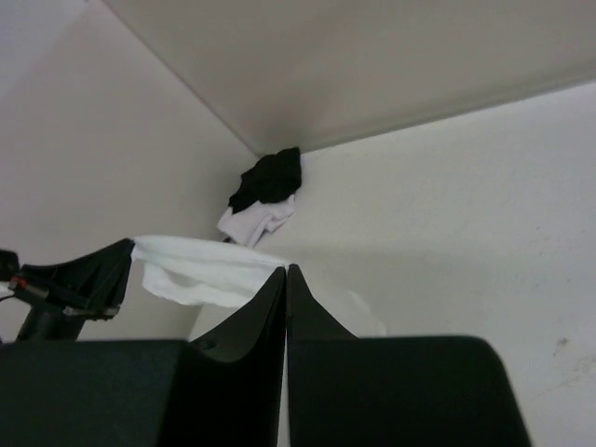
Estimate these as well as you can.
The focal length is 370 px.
closer: the point at [540, 397] or the point at [495, 72]: The point at [540, 397].
the point at [88, 128] to the point at [143, 139] straight line: 12.4 cm.
distance camera to the point at [39, 256]: 68.7 cm.
the point at [477, 218] depth (from camera): 57.2 cm.
